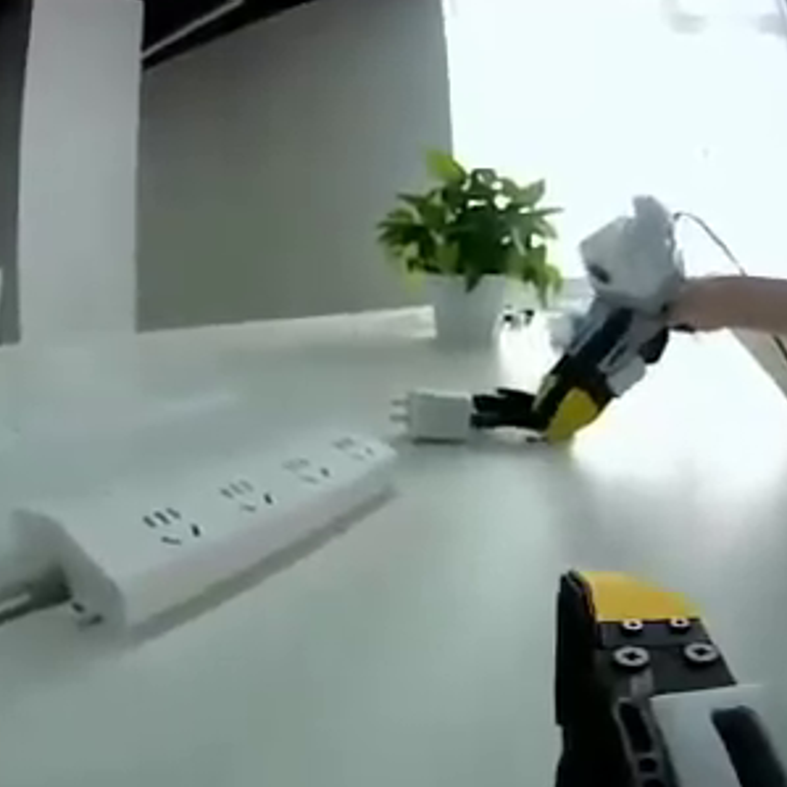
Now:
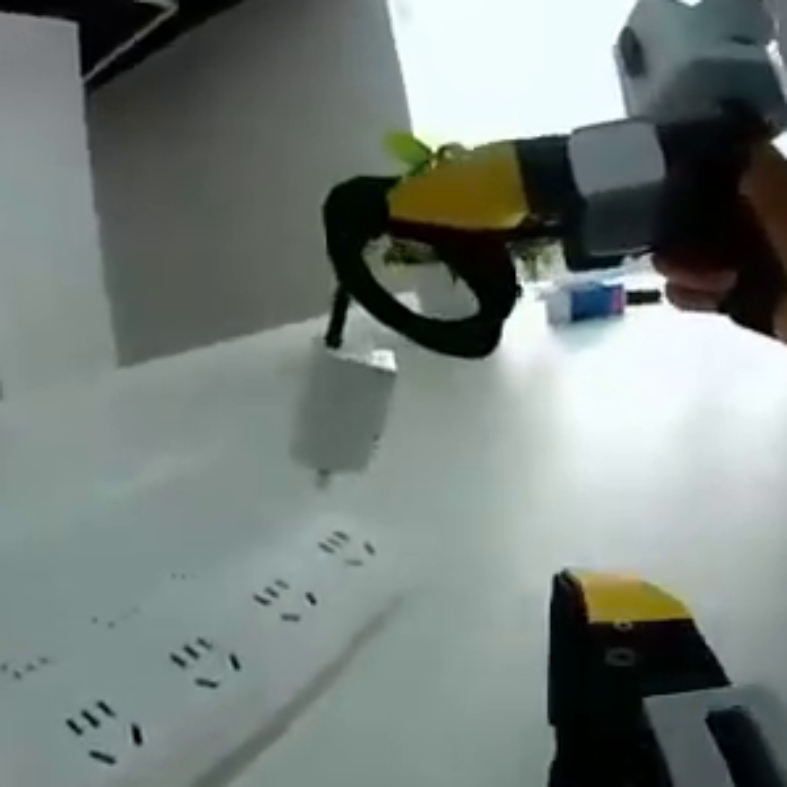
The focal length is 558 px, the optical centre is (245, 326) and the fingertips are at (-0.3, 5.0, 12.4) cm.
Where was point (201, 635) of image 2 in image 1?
[243, 479]
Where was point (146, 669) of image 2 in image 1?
[205, 493]
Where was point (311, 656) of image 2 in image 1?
[310, 518]
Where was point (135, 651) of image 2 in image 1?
[196, 482]
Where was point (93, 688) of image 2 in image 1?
[164, 500]
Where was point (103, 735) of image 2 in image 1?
[172, 528]
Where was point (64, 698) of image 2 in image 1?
[141, 503]
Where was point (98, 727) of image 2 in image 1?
[168, 524]
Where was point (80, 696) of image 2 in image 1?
[154, 504]
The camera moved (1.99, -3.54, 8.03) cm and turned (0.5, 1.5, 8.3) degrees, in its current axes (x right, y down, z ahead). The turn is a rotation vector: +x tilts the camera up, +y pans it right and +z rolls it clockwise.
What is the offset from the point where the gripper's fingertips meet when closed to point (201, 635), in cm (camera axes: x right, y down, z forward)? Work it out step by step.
Match in image 1: (243, 479)
Lens distortion: too large to triangulate
Depth ≈ 17.6 cm
Right of the camera ≈ -1.6 cm
Down from the camera ≈ 11.0 cm
From the fingertips = (right, down, depth) − fingertips = (-1.6, 11.0, 17.6) − (-0.3, 5.0, 12.4) = (-1.3, 6.0, 5.2) cm
Would closing now pinch that exact spot? no
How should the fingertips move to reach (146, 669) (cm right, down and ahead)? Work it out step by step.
Match in image 1: (205, 493)
Lens distortion: too large to triangulate
Depth ≈ 15.9 cm
Right of the camera ≈ -3.3 cm
Down from the camera ≈ 11.5 cm
From the fingertips = (right, down, depth) − fingertips = (-3.3, 11.5, 15.9) − (-0.3, 5.0, 12.4) = (-3.0, 6.5, 3.5) cm
Would closing now pinch that exact spot? no
